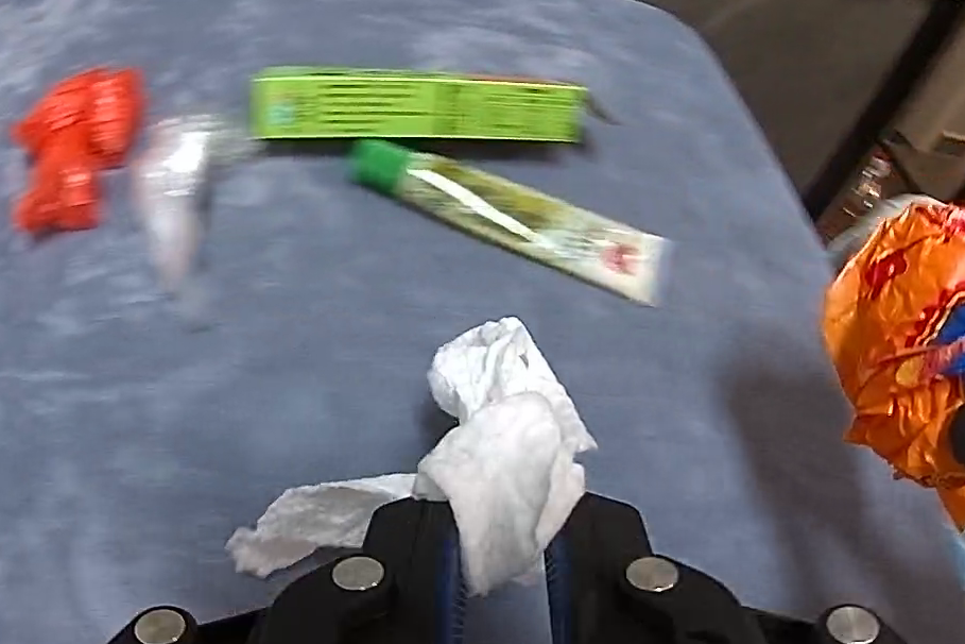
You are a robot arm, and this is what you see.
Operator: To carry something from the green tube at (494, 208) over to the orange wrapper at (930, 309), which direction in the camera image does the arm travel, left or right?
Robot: right
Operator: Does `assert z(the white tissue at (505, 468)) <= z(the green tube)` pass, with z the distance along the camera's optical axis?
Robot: yes
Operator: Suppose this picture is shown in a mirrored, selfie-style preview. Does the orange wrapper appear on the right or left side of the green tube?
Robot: left
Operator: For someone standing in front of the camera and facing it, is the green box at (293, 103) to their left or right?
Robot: right
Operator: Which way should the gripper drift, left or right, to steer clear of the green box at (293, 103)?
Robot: right
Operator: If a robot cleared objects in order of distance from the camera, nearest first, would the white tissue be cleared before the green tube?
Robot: yes
